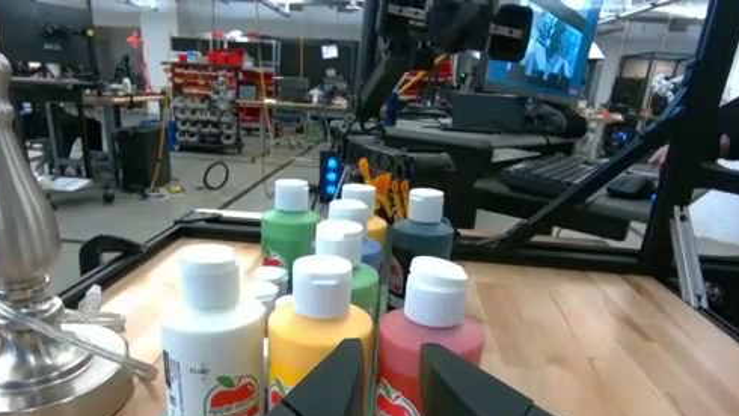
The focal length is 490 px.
Determine how far the end effector tips are from the green bottle near x=288, y=223. [cm]
33.3 cm.
